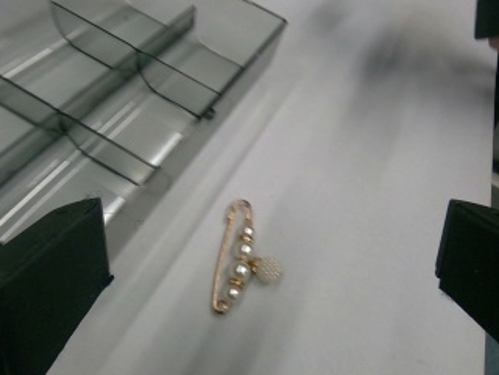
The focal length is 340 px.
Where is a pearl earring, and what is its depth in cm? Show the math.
Pixel: (250, 266)
Edges: (219, 254), (281, 266)
Size in pixels = √((281 - 219)² + (266 - 254)²) = 63 px
Real size ≈ 3.0 cm
Distance from the camera = focal length × real size / size in pixels = 340 × 3.0 / 63 = 16.2 cm
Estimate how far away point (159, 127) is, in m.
0.19
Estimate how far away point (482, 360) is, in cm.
16.2
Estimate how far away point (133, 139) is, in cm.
18.4
